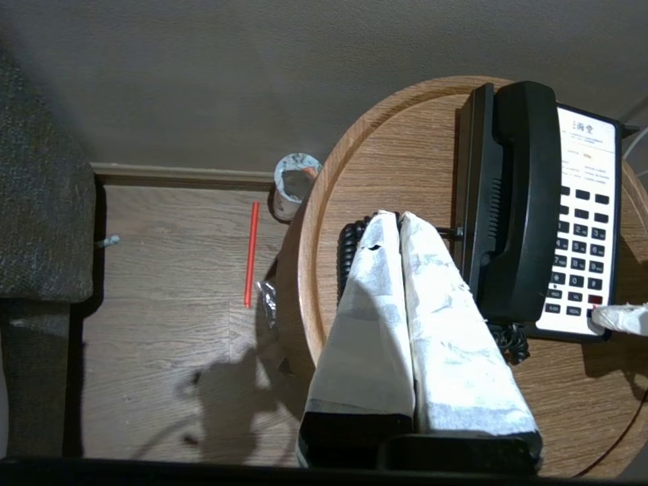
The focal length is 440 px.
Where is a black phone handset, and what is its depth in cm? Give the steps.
Position in the image: (509, 157)
Opposite edges: (501, 323), (513, 83)
Apparent size = sqrt((513 - 501)^2 + (323 - 83)^2) = 240 px
Actual size ≈ 20.4 cm
Distance from the camera = focal length * actual size / apparent size = 440 * 20.4 / 240 = 37.4 cm
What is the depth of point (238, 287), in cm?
94.5
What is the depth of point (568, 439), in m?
0.40
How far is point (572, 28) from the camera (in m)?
0.49
